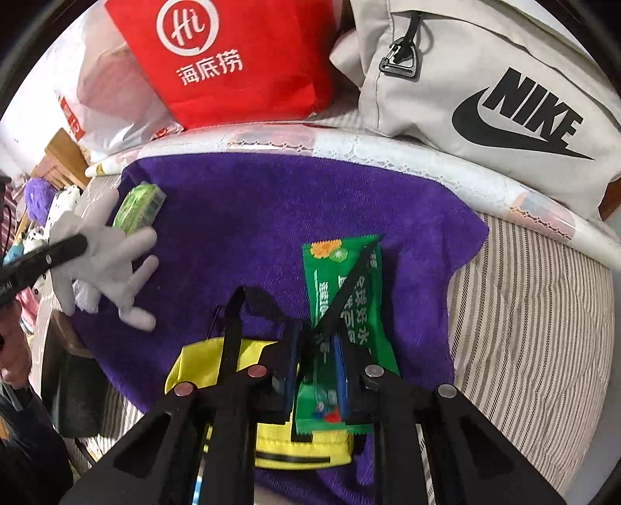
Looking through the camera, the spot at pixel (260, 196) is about 0.184 m away.
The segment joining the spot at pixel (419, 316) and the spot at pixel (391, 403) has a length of 0.062 m.
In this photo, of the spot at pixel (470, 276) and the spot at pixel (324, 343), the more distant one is the spot at pixel (470, 276).
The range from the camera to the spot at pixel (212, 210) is 0.196 m.
